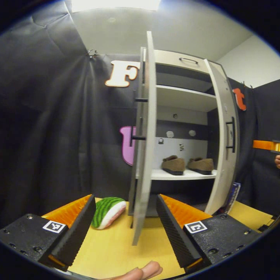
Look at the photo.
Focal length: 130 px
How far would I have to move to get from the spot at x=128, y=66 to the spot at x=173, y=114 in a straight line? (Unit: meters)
About 0.558 m.

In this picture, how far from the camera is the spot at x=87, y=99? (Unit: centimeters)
About 77.2 cm.

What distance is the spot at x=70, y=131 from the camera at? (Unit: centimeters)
About 63.5 cm.

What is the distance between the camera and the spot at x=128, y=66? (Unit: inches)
About 32.3 in.

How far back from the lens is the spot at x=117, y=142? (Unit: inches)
About 32.0 in.

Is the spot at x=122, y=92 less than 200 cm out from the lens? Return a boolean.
True

